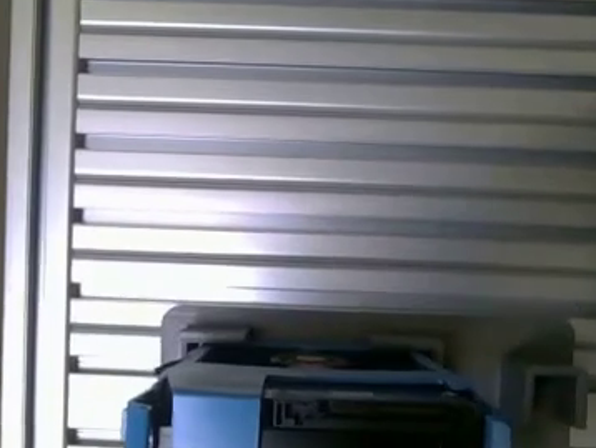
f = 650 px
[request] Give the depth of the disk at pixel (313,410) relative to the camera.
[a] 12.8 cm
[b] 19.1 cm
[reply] [b]
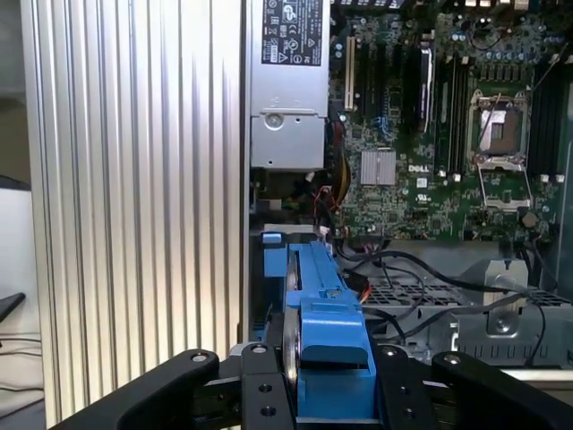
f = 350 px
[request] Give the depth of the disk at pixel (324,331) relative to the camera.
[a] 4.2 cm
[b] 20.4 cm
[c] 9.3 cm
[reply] [c]
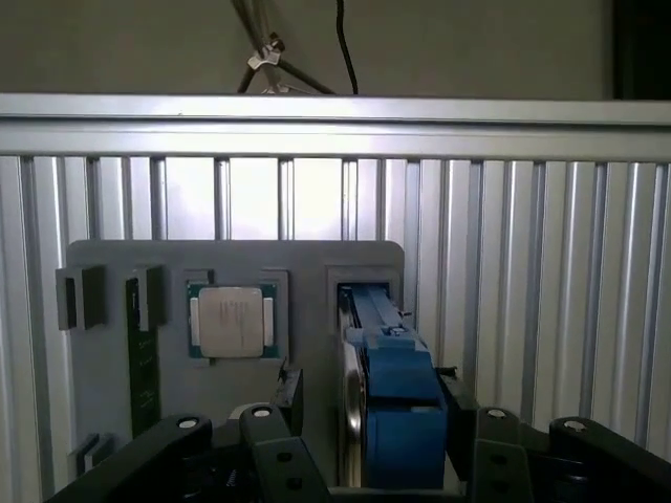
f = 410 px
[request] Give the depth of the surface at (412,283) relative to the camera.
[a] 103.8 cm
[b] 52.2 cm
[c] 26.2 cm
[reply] [c]
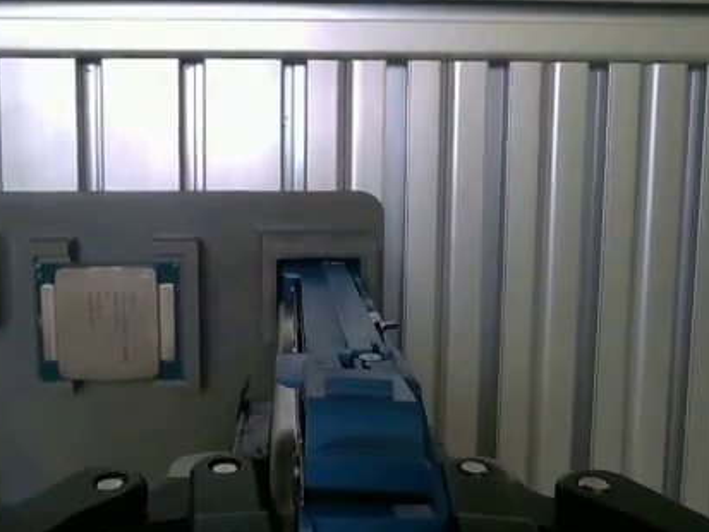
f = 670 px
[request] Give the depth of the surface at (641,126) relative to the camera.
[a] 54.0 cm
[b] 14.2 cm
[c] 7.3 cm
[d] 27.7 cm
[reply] [d]
